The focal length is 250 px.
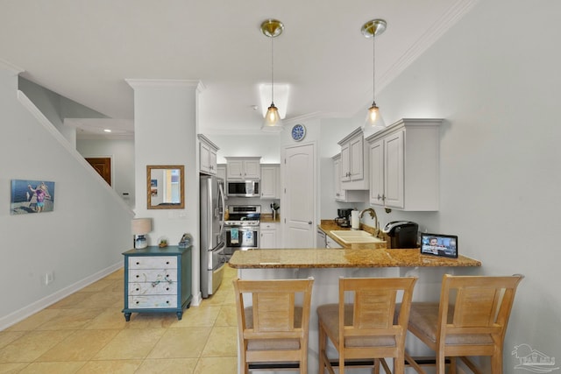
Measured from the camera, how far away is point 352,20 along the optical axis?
2.04 meters

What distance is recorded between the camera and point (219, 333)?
2.55 metres

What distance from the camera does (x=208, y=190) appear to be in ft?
10.8

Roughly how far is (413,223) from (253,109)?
3.07 m

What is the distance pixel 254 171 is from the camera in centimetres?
531

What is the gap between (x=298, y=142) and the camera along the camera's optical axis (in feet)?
15.3

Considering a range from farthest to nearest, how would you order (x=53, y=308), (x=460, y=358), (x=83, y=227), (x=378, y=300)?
(x=83, y=227)
(x=53, y=308)
(x=460, y=358)
(x=378, y=300)

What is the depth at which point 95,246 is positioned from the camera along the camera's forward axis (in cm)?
398

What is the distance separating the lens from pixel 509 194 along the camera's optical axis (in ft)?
4.91

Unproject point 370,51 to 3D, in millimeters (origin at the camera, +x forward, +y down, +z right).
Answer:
(2469, -1367, 904)

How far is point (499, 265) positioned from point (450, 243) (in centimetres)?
30

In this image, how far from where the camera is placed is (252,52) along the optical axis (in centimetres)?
251

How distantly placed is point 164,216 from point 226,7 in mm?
2395

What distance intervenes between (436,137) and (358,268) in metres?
1.33

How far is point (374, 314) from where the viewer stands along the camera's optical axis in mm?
1356

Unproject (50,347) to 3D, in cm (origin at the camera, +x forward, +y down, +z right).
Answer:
(232, 152, -217)

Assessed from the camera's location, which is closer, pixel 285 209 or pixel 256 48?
pixel 256 48

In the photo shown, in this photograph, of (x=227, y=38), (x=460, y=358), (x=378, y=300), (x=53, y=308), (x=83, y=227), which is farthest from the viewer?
(x=83, y=227)

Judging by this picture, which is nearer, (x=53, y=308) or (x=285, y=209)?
(x=53, y=308)

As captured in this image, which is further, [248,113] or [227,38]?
[248,113]

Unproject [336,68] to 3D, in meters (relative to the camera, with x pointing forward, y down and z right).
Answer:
(2.82, -1.36, 0.64)

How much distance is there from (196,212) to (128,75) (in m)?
1.84

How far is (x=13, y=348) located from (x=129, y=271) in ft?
3.53
